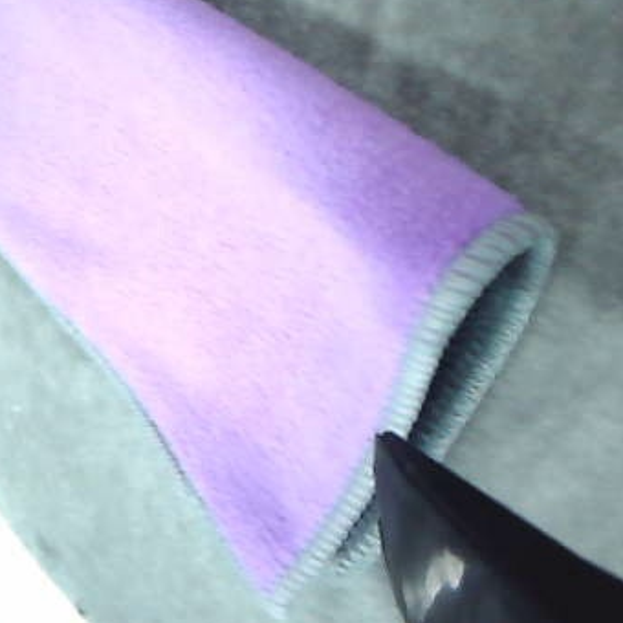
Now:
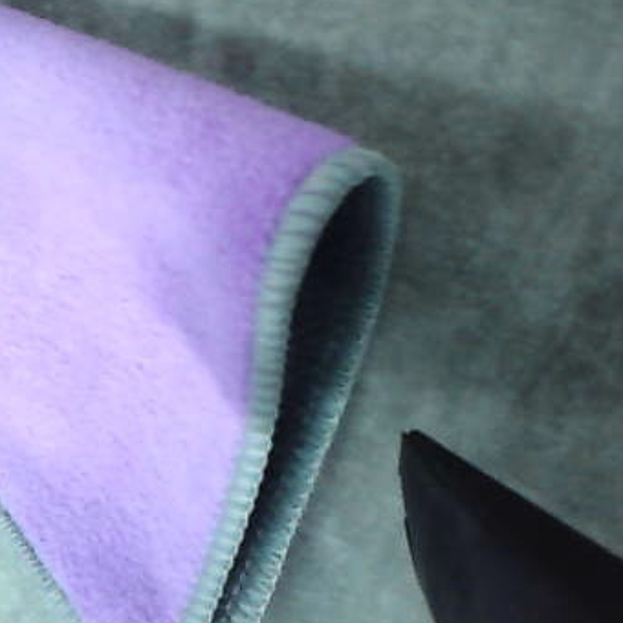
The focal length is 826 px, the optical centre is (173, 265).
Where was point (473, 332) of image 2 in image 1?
[599, 370]
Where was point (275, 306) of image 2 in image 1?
[429, 343]
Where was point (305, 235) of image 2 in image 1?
[465, 294]
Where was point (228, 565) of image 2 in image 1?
[354, 518]
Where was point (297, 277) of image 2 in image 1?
[454, 325]
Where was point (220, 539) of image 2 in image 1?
[349, 497]
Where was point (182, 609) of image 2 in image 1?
[308, 539]
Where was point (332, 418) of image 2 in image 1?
[458, 416]
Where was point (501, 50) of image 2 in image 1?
out of view
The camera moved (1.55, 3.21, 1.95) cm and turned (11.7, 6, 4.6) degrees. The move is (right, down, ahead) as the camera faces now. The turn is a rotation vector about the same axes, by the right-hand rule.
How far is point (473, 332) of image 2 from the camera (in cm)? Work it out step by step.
In image 1: (599, 370)
Lens distortion: small
With the camera's turn undone = (599, 370) rotated by (-11.7, -6, -4.6) degrees = (524, 507)
Shift in y = 507 - 332 = 175 px
Pixels from centre = 507 - 265 = 242 px
Depth = (focal length * move down - pixels from centre * move ahead) / shift = (826 * 3.21 - 242 * 1.95) / 175 = (2651.46 - 471.9) / 175 = 2179.56 / 175 = 12.5 cm
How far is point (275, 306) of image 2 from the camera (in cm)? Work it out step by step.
In image 1: (429, 343)
Lens distortion: small
With the camera's turn undone = (429, 343) rotated by (-11.7, -6, -4.6) degrees = (357, 496)
Shift in y = 496 - 306 = 190 px
Pixels from centre = 496 - 265 = 231 px
Depth = (focal length * move down - pixels from centre * move ahead) / shift = (826 * 3.21 - 231 * 1.95) / 190 = (2651.46 - 450.45) / 190 = 2201.01 / 190 = 11.6 cm
